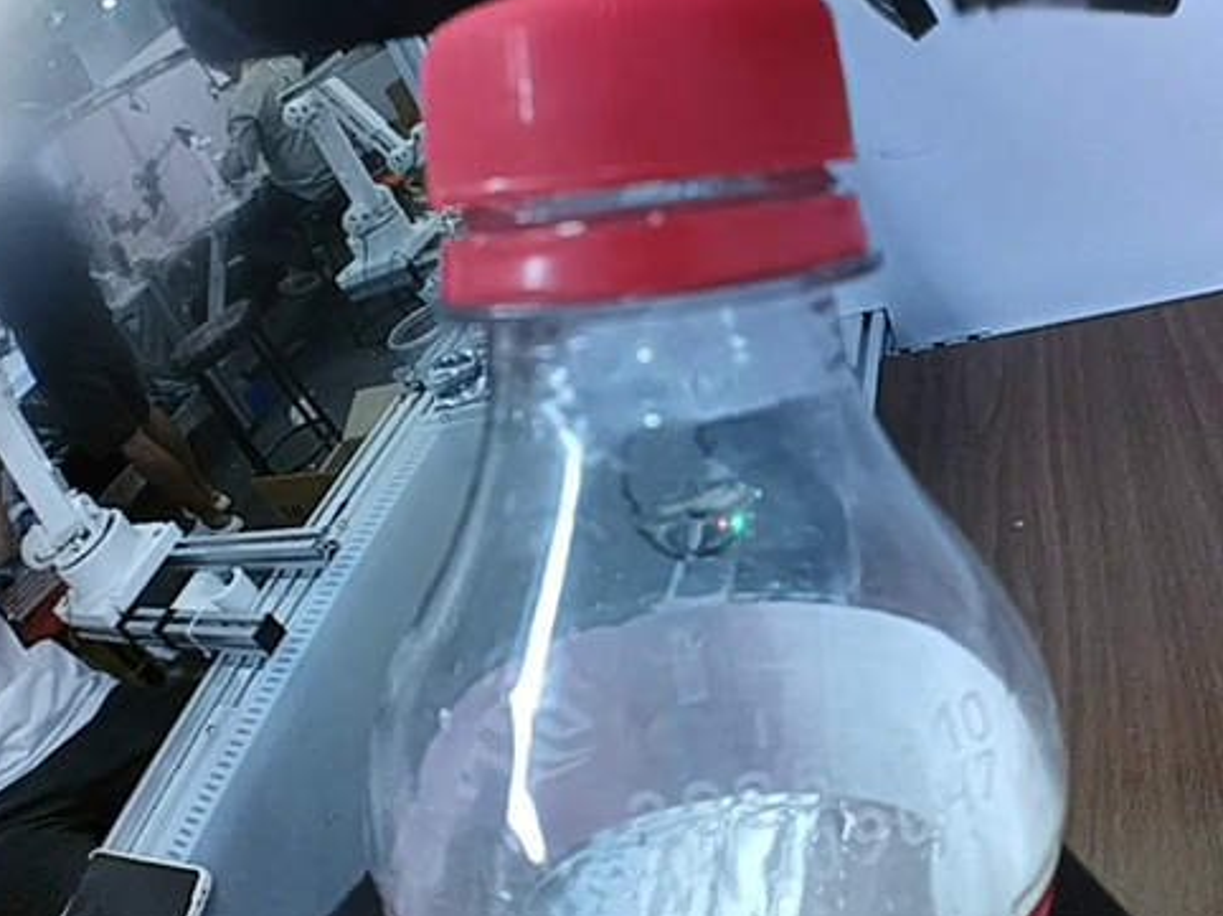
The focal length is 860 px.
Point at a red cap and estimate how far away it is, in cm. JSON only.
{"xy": [600, 85], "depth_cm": 5.5}
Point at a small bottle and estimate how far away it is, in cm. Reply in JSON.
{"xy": [716, 719], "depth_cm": 5.8}
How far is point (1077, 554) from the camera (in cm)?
45.5
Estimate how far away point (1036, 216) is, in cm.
64.2
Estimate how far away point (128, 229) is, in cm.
298.1
